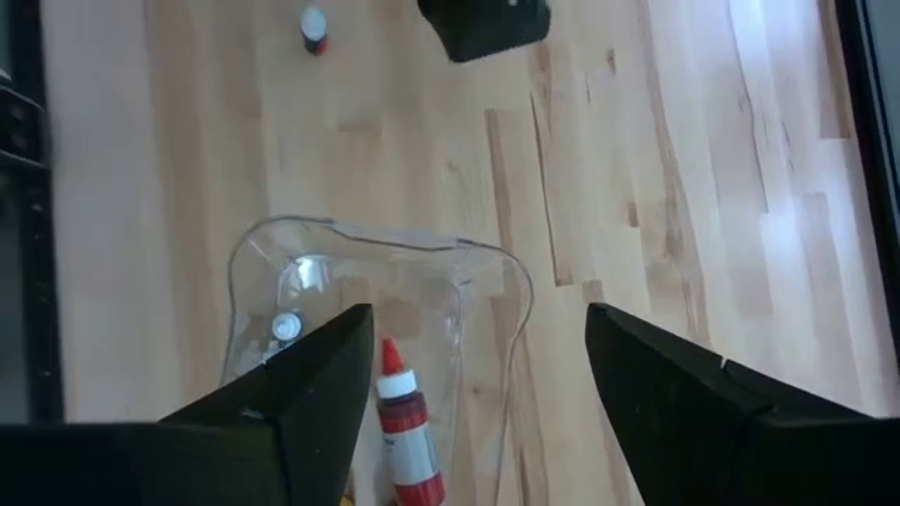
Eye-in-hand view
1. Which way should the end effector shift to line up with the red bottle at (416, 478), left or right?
I'm going with left.
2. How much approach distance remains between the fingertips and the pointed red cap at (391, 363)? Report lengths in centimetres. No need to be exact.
That'd be 18 centimetres.
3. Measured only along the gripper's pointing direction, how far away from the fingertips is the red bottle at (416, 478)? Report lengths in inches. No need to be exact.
It's 5 inches.
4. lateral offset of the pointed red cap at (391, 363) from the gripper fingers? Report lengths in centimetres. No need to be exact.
Roughly 5 centimetres to the left.
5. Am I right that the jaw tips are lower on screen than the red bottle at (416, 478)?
No.
